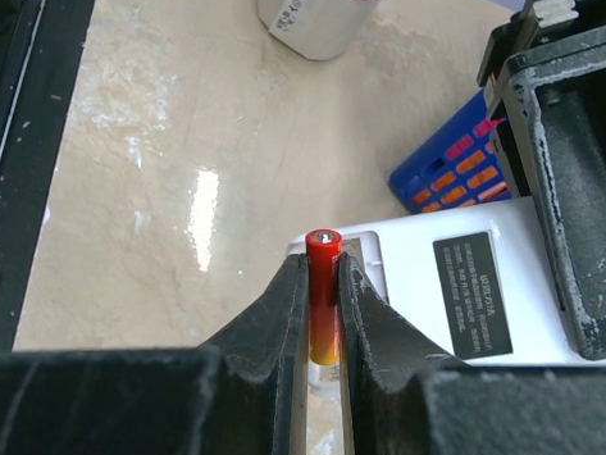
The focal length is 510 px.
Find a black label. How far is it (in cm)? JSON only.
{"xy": [465, 262], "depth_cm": 15.2}
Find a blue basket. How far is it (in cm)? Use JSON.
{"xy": [454, 171], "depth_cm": 43.9}
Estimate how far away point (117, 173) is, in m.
0.410
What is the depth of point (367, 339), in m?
0.085
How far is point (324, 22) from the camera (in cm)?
47.9
